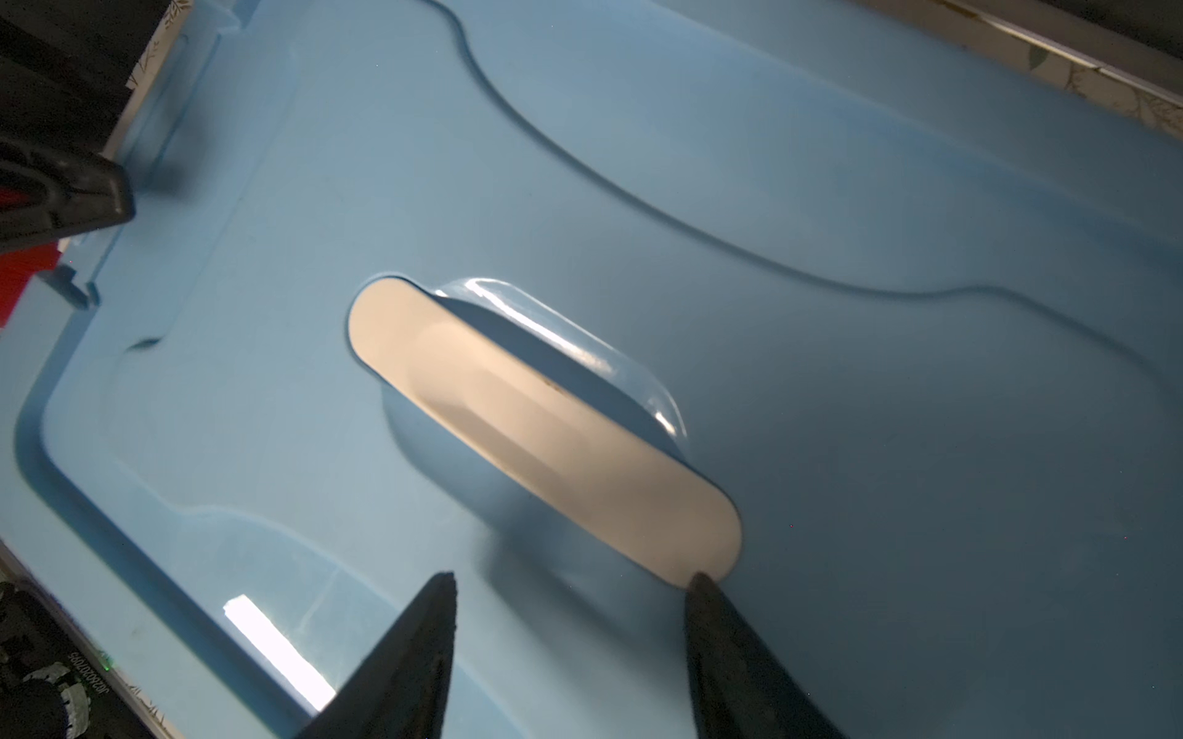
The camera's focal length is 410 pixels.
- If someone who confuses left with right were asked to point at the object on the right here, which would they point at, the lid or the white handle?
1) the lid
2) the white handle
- 2
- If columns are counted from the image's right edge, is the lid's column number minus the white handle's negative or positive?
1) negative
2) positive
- 1
